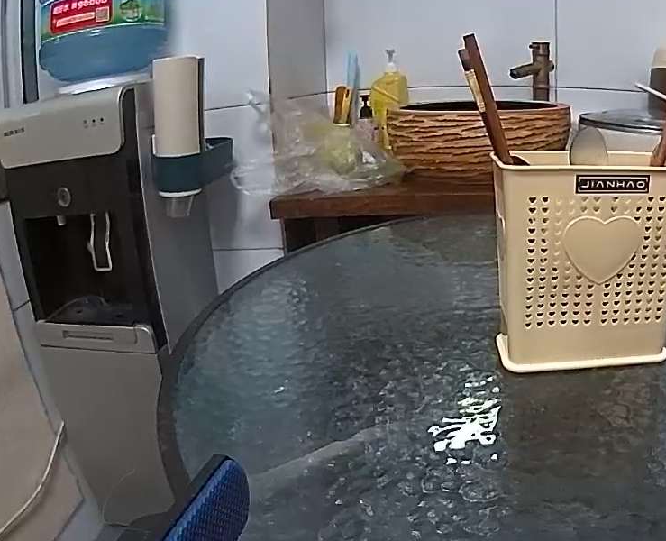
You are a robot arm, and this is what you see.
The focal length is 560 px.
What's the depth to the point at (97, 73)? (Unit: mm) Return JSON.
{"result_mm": 914}
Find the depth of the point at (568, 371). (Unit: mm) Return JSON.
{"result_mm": 383}
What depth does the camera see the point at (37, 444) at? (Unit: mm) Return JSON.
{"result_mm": 1018}
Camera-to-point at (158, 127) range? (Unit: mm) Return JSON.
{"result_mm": 895}
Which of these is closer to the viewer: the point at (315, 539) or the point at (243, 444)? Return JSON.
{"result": "point at (315, 539)"}
